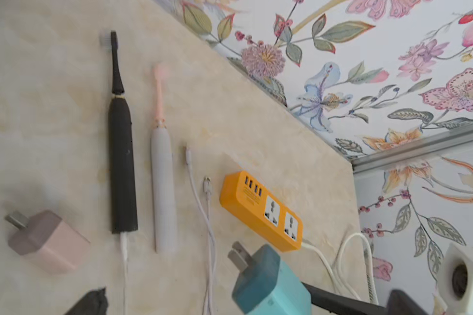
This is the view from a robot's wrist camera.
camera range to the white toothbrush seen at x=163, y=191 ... 36.3 cm
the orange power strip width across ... 5.8 cm
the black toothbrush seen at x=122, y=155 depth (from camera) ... 33.5 cm
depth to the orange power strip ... 46.4 cm
